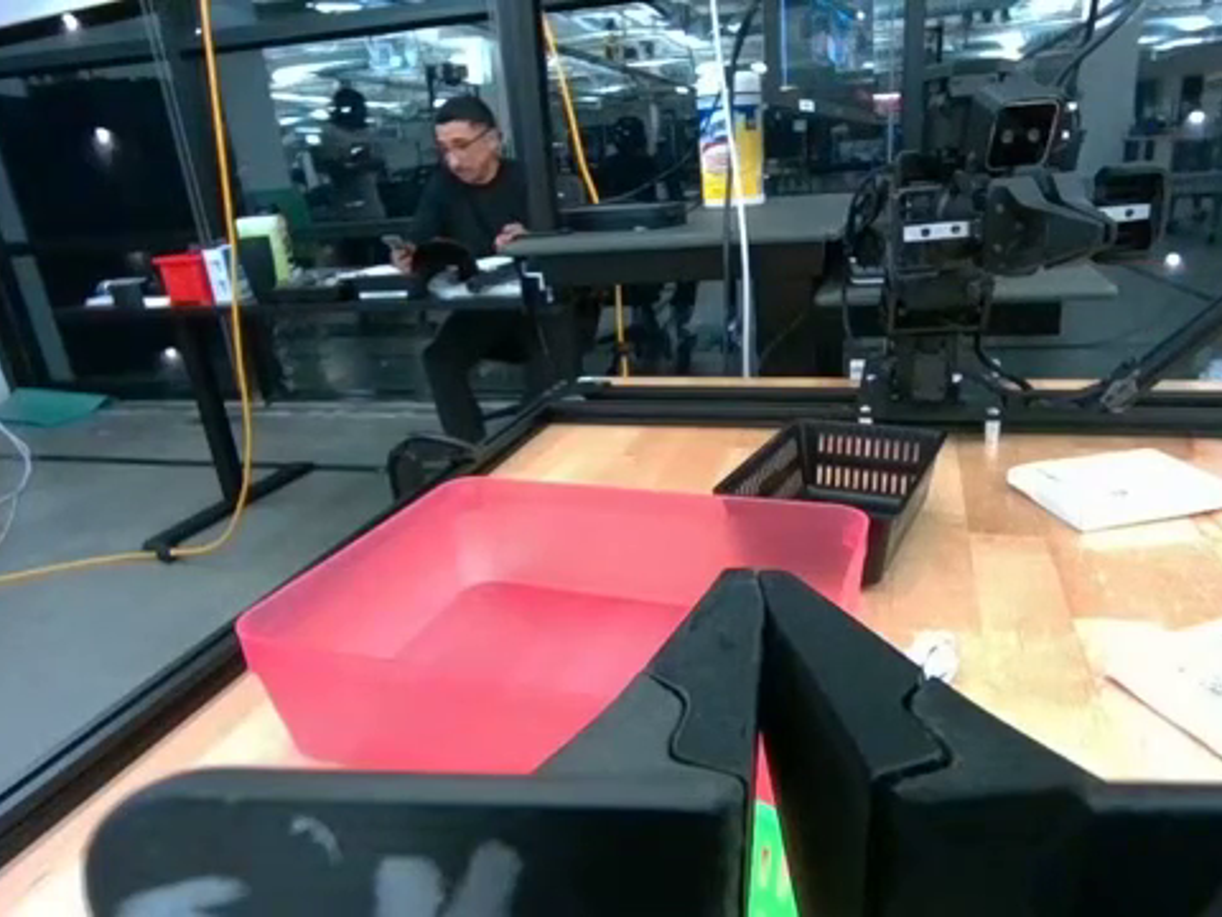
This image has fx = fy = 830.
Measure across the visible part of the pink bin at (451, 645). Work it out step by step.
Real size ≈ 24.3 cm
Opposite edges: (290, 728), (740, 500)
Size in pixels = √((740 - 290)² + (728 - 500)²) = 504 px
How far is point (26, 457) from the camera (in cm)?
364.3
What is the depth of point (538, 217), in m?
1.169
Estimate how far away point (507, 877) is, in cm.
3.6
